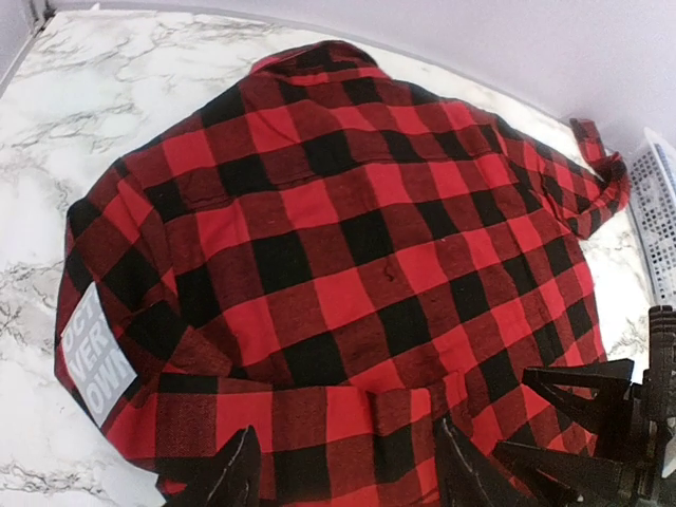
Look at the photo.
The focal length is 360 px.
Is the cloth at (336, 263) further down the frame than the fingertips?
no
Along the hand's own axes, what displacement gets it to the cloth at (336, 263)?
left 0.008 m; down 0.031 m; forward 0.190 m
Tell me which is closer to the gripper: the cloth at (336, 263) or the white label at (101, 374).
white label
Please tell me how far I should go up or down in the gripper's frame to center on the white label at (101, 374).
down 0.033 m
